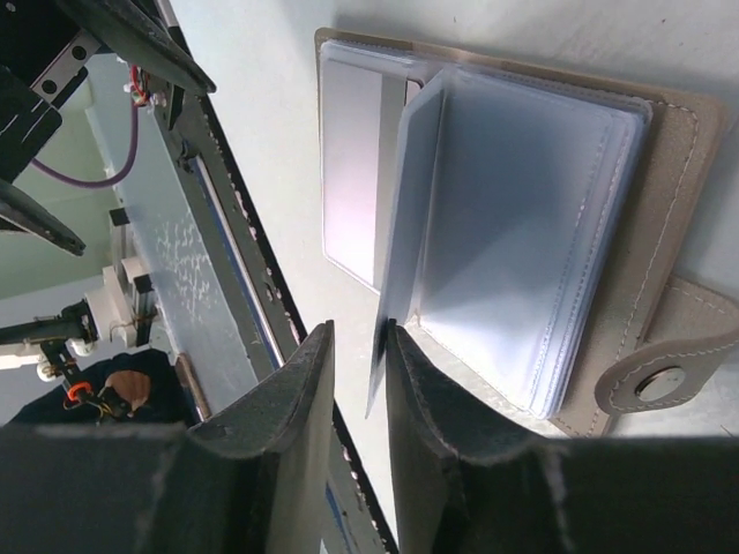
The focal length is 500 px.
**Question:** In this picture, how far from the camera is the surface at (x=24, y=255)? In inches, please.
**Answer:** 68.3 in

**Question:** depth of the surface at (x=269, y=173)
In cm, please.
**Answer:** 30.3 cm

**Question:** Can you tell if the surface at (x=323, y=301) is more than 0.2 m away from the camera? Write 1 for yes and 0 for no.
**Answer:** 1

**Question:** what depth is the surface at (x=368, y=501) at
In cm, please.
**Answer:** 32.0 cm

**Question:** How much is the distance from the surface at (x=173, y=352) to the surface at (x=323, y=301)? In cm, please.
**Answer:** 59.5 cm

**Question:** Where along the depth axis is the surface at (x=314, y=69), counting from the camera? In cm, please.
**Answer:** 22.9 cm

